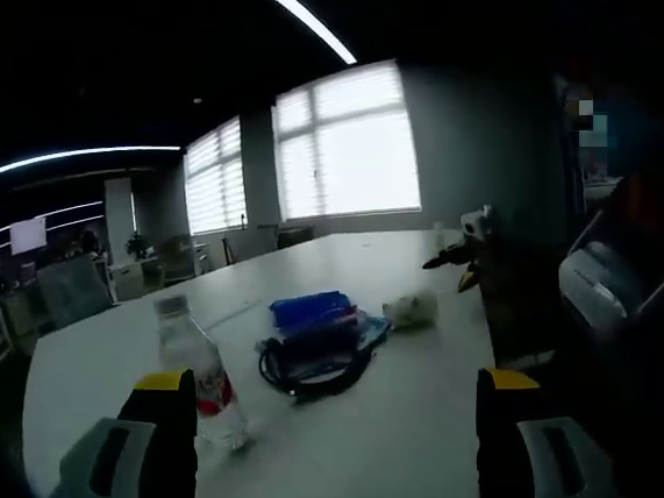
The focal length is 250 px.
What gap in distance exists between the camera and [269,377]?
322 millimetres

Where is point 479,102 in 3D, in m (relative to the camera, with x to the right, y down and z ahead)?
(1.416, -1.452, 1.779)

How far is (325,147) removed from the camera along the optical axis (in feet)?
8.96

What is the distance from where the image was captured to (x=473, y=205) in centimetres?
205.7

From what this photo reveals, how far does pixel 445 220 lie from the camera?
2233 mm

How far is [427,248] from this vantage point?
1124mm

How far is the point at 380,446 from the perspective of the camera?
0.600ft

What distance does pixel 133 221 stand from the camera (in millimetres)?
4487

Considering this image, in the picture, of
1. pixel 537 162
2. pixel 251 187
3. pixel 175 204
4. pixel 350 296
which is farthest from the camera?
pixel 175 204

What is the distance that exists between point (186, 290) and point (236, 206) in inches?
114.15

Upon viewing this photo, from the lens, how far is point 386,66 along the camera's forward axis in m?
2.18

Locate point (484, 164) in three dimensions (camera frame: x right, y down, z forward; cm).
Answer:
(143.1, -81.9, 192.0)

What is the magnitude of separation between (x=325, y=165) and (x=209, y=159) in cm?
224.6

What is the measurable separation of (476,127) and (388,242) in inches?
63.28

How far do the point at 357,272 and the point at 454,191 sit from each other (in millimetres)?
1796

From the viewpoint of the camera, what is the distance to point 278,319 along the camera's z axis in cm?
35.9

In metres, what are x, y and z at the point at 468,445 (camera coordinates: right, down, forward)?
(0.130, 0.189, 0.154)

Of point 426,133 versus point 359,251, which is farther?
point 426,133

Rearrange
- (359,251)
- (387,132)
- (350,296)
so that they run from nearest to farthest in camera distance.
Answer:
(350,296) → (359,251) → (387,132)

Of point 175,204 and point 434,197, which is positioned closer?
point 434,197

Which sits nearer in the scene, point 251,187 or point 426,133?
point 426,133

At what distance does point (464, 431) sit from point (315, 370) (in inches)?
8.46

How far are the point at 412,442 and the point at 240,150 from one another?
3.80 meters
